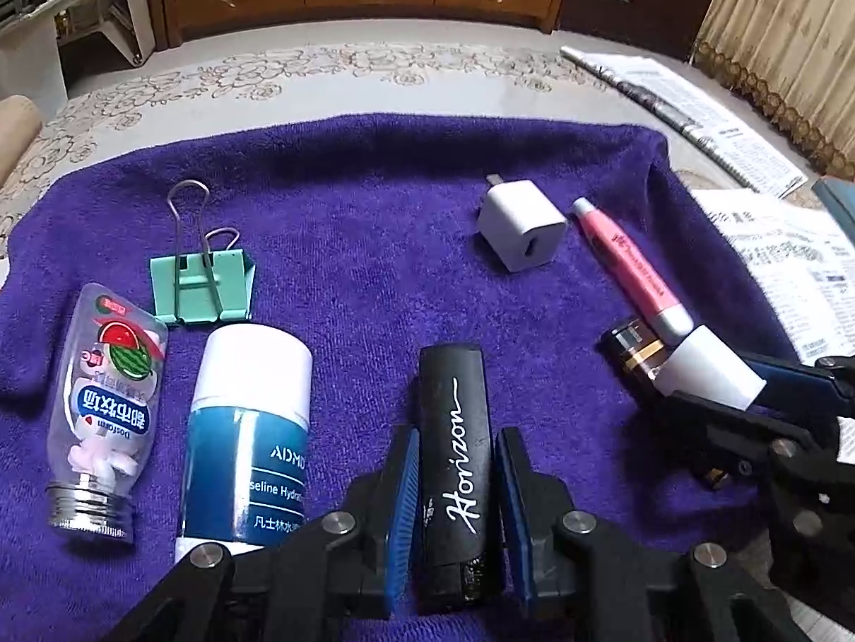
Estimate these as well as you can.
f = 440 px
Depth to the white charger at <523, 225>, please. Use a full sentence.

The z-distance from the camera to the white charger at <523, 225> is 0.166 m.

Which one is farther, camera-wise: the green clip at <205, 286> or the pink pen at <641, 283>? Use a full sentence.

From the camera's viewpoint, the farther of the green clip at <205, 286> and the pink pen at <641, 283> is the pink pen.

The towel at <355, 216> is how far from the green clip at <205, 286>? Use a full sentence.

The green clip at <205, 286> and the towel at <355, 216> are 0.077 m apart.

Before I do anything, I need to know how wide the white charger at <523, 225> is. Use a full sentence.

The span of the white charger at <523, 225> from edge to edge is 0.040 m.

